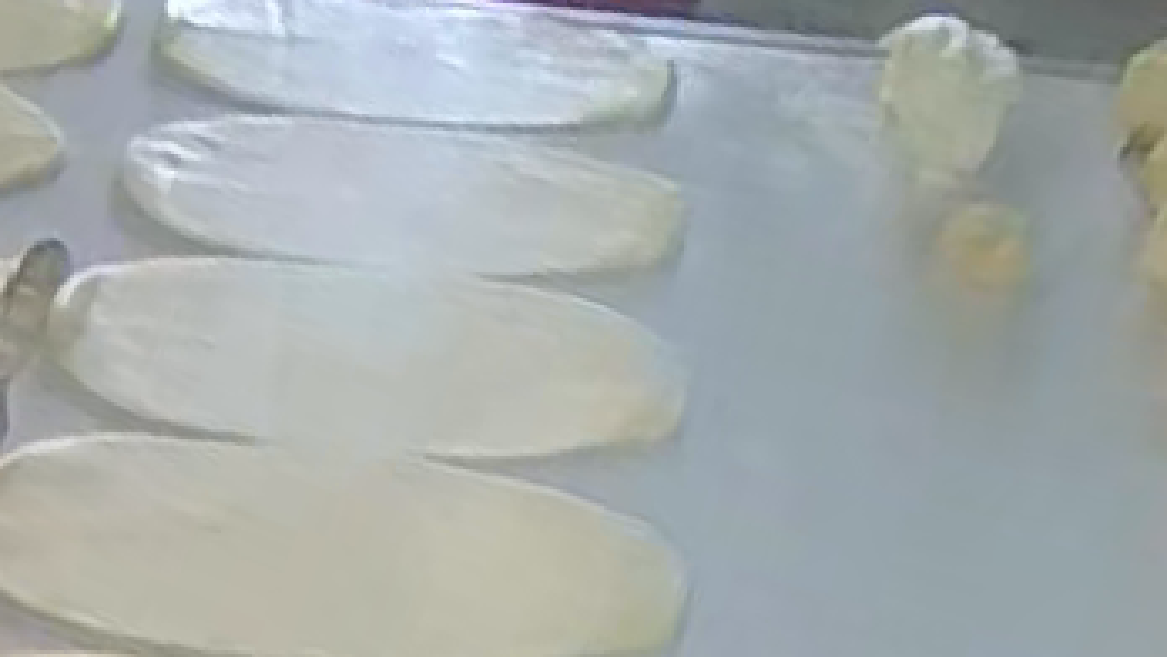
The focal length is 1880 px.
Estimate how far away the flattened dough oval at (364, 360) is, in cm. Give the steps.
Edges: (47, 331), (686, 388)
Physical size ≈ 23.0 cm
Apparent size = √((686 − 47)² + (388 − 331)²) = 642 px
Distance = focal length × physical size ÷ apparent size = 1880 × 23.0 ÷ 642 = 67.4 cm
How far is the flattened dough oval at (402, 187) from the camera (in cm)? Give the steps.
Edges: (121, 172), (683, 222)
Physical size ≈ 22.3 cm
Apparent size = √((683 − 121)² + (222 − 172)²) = 564 px
Distance = focal length × physical size ÷ apparent size = 1880 × 22.3 ÷ 564 = 74.3 cm
